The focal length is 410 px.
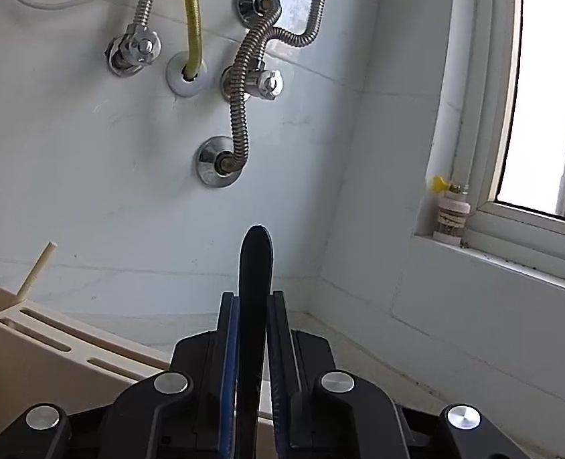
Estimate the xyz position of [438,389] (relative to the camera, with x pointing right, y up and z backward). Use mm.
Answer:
(201, -204, -471)

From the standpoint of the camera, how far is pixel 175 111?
450 millimetres

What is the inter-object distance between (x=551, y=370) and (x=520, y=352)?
4.6 cm

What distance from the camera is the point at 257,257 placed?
4.94 inches

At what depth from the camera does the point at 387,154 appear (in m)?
0.571

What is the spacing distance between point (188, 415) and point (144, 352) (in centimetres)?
10.9

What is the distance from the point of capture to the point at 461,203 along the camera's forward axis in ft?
1.660

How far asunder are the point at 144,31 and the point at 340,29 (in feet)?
1.011

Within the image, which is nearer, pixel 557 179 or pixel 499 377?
pixel 499 377

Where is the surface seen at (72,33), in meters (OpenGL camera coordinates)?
(-0.217, 0.204, -0.353)

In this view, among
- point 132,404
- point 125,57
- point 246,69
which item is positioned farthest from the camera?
point 246,69

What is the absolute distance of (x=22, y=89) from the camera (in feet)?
1.118

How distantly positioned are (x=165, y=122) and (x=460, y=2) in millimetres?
450

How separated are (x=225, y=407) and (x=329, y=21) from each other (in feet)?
1.893

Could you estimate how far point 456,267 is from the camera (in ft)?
1.557

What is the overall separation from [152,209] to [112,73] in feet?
0.543

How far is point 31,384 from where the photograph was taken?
0.148 m

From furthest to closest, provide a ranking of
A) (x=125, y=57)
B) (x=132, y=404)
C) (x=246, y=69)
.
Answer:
(x=246, y=69)
(x=125, y=57)
(x=132, y=404)

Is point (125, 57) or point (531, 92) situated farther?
point (531, 92)

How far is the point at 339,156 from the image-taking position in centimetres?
61.8

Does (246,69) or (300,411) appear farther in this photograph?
(246,69)

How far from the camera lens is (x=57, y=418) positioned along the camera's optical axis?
6.4 centimetres

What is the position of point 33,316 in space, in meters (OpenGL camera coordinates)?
(-0.121, -0.045, -0.172)
